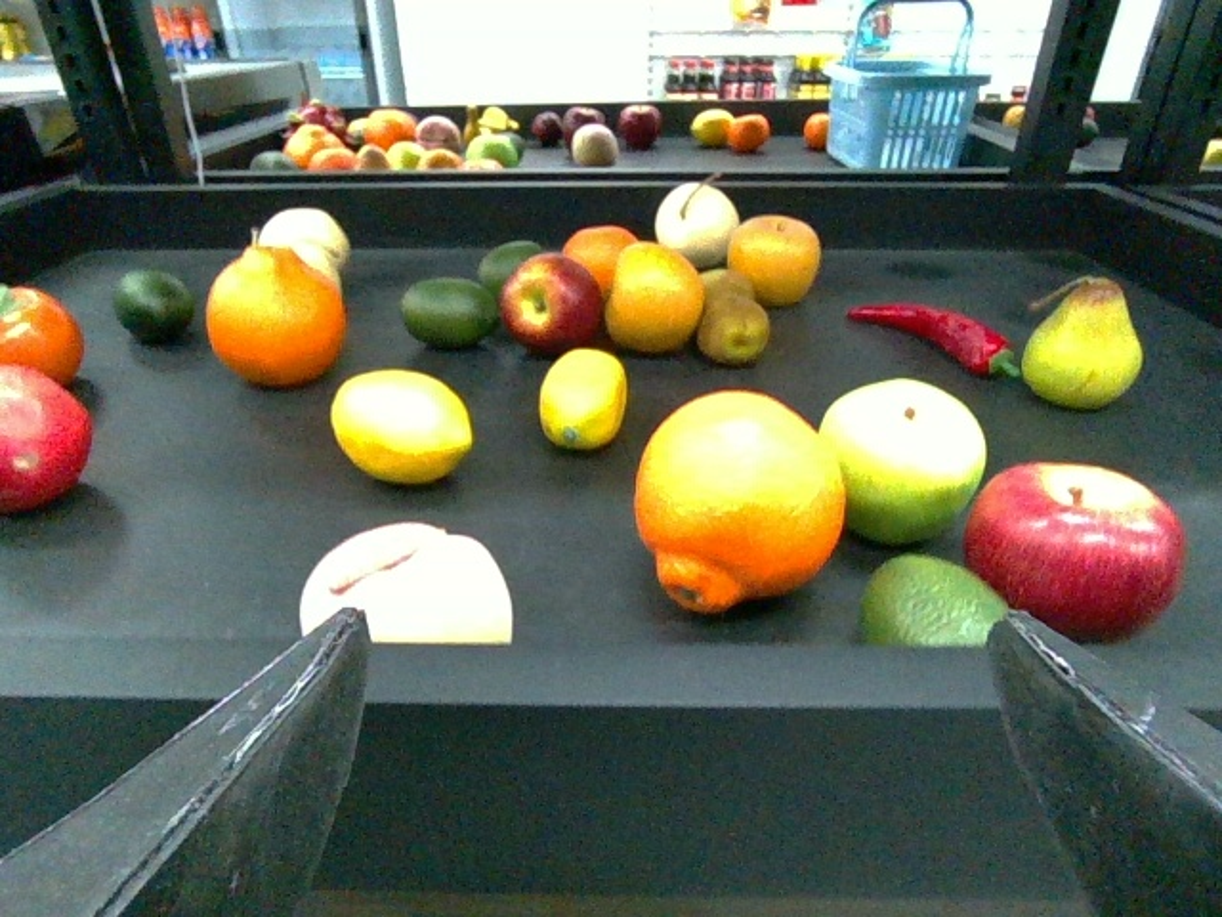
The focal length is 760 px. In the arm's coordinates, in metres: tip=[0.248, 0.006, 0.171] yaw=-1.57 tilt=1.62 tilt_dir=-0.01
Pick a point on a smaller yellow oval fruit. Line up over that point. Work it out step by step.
Smaller yellow oval fruit: at (585, 398)
Where the gripper would land: below the picture
Offset right in the picture ≈ -0.027 m
Offset up in the picture ≈ 0.358 m
Picture right, in the arm's axes = (cos(yaw), sin(yaw)) = (cos(-1.57), sin(-1.57)) = (0.001, -1.000)
Picture up, in the arm's axes = (-sin(yaw), cos(yaw)) = (1.000, 0.001)
Move = offset right * picture right + offset up * picture up = -0.027 * (0.001, -1.000) + 0.358 * (1.000, 0.001) = (0.358, 0.027) m
New position = tip + move = (0.248, 0.006) + (0.358, 0.027) = (0.606, 0.033) m
Distance to move = sqrt(0.358^2 + 0.027^2) = 0.359 m
Lined up already (within 0.02 m)? 0.359 >= 0.02, so no
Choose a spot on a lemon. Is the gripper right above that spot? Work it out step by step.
Lemon: at (401, 425)
Where the gripper would land: below the picture
Offset right in the picture ≈ -0.127 m
Offset up in the picture ≈ 0.309 m
Picture right, in the arm's axes = (cos(yaw), sin(yaw)) = (cos(-1.57), sin(-1.57)) = (0.001, -1.000)
Picture up, in the arm's axes = (-sin(yaw), cos(yaw)) = (1.000, 0.001)
Move = offset right * picture right + offset up * picture up = -0.127 * (0.001, -1.000) + 0.309 * (1.000, 0.001) = (0.309, 0.127) m
New position = tip + move = (0.248, 0.006) + (0.309, 0.127) = (0.557, 0.133) m
Distance to move = sqrt(0.309^2 + 0.127^2) = 0.334 m
Lined up (within 0.02 m)? 0.334 >= 0.02, so no
